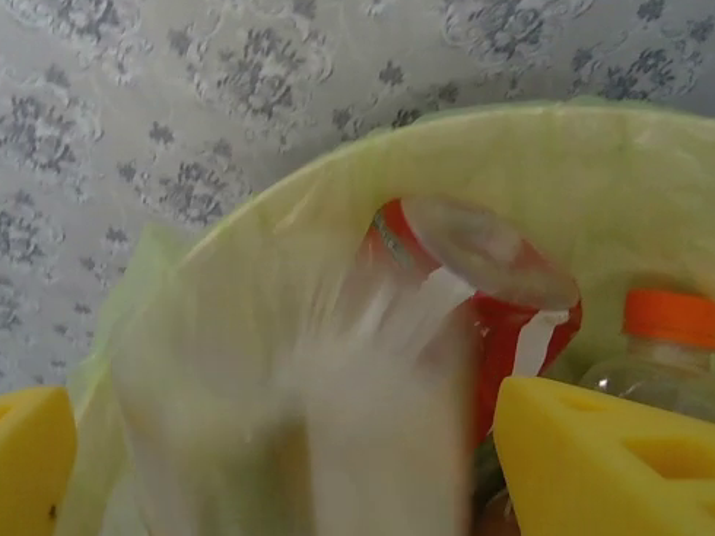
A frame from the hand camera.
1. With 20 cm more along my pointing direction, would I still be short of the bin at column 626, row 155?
no
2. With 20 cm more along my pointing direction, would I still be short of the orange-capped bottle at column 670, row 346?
no
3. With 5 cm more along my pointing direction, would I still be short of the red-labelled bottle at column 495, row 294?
yes
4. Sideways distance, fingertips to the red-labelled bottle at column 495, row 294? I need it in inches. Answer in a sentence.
Lining my fingers up with the red-labelled bottle at column 495, row 294 takes a sideways move of 2.6 in right.
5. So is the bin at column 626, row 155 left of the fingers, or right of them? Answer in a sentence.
The bin at column 626, row 155 lies to the gripper's right.
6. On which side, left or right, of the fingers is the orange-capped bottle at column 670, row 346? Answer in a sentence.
The orange-capped bottle at column 670, row 346 is positioned to the gripper's right.
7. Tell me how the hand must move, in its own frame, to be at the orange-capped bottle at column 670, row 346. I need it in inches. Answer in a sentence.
In gripper coordinates, the offset from the fingertips to the orange-capped bottle at column 670, row 346 is 5.6 in right, 2.6 in down and 3.6 in forward.
